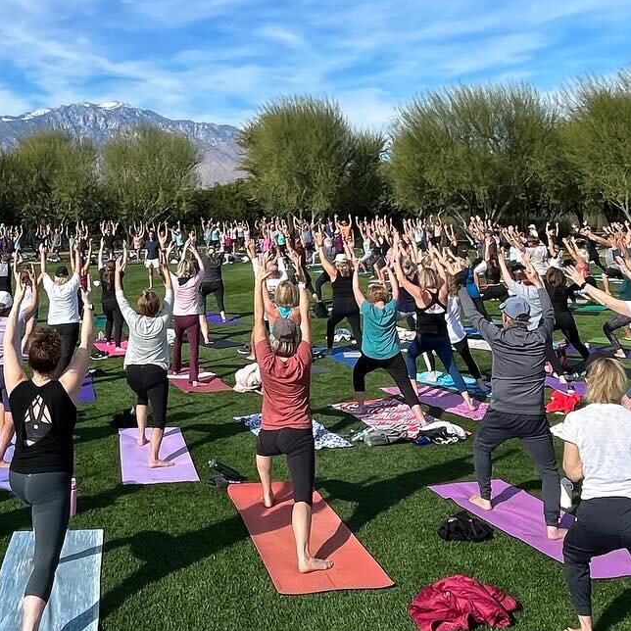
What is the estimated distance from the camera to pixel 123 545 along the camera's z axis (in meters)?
7.16

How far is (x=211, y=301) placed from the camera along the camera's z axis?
24605 mm

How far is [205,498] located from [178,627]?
2527mm

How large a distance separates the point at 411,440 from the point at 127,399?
4833 mm

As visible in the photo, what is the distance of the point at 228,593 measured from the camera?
20.9ft

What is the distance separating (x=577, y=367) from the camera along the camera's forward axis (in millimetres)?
15032

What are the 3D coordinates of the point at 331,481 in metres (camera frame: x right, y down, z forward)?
(0.12, 1.83, 9.03)

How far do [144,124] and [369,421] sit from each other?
55333mm

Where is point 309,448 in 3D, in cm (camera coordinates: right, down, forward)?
(-9, 105, 645)

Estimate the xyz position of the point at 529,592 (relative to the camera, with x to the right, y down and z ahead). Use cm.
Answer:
(163, 211, 661)

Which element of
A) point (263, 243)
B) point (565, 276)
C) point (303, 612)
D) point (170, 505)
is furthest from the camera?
point (565, 276)

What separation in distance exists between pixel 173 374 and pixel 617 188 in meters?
37.6

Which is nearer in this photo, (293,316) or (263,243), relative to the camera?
(293,316)

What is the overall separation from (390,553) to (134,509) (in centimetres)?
265

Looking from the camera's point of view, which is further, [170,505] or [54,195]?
[54,195]

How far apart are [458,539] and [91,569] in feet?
10.9

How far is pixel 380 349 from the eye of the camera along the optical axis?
10173 millimetres

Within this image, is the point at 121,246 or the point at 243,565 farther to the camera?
the point at 121,246

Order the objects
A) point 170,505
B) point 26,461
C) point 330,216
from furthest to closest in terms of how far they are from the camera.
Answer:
point 330,216, point 170,505, point 26,461

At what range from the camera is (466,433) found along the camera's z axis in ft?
35.6

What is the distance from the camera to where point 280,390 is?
6535mm

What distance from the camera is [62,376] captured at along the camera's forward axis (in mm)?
5406

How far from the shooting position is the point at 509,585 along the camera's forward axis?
671 centimetres
